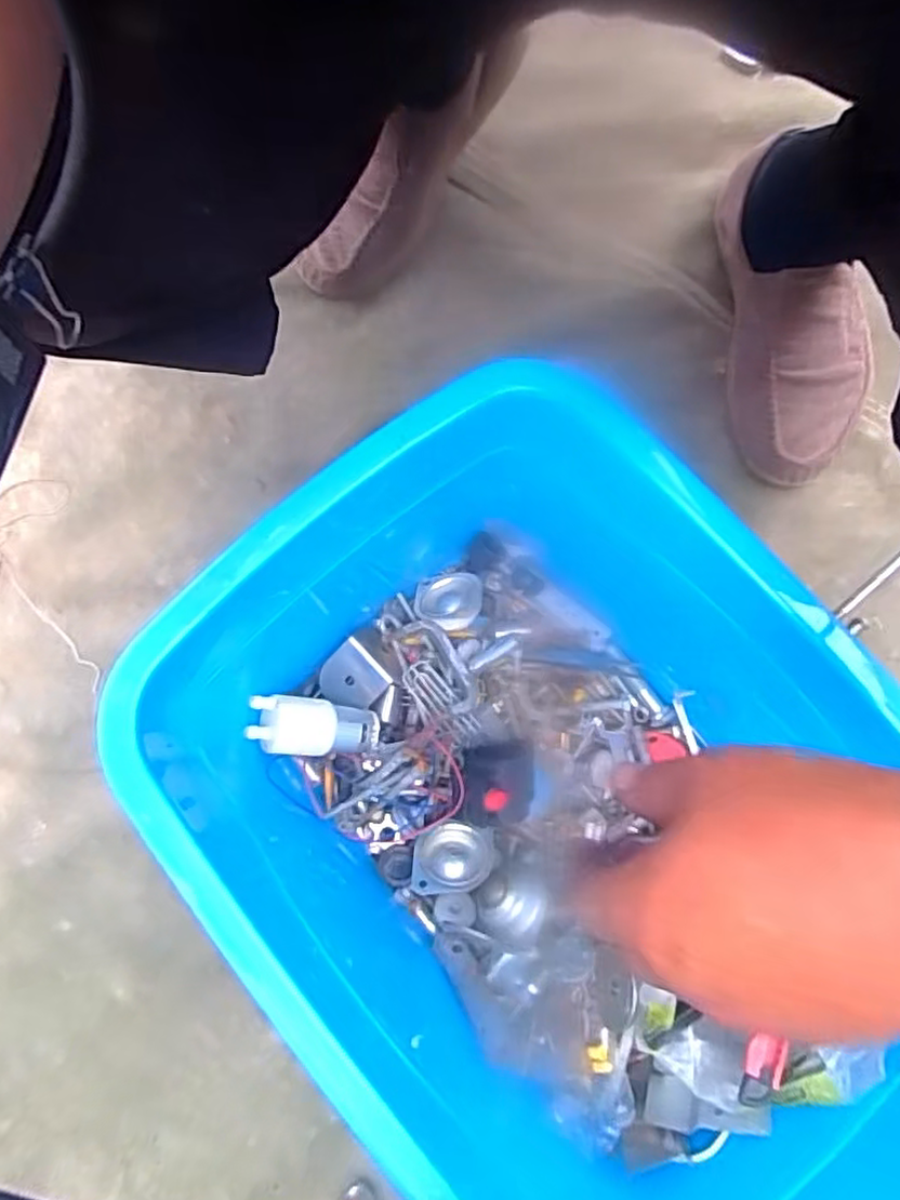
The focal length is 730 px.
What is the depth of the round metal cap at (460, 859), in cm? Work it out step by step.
Edge pixels: (412, 858), (498, 858)
Actual size: about 5.5 cm
Size in the image = 498 - 412 = 86 px
Depth = focal length * actual size / size in the image = 730 * 5.5 / 86 = 46.7 cm
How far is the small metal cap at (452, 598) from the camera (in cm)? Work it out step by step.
Edge pixels: (413, 602), (483, 602)
Actual size: about 4.8 cm
Size in the image = 483 - 413 = 70 px
Depth = focal length * actual size / size in the image = 730 * 4.8 / 70 = 50.1 cm
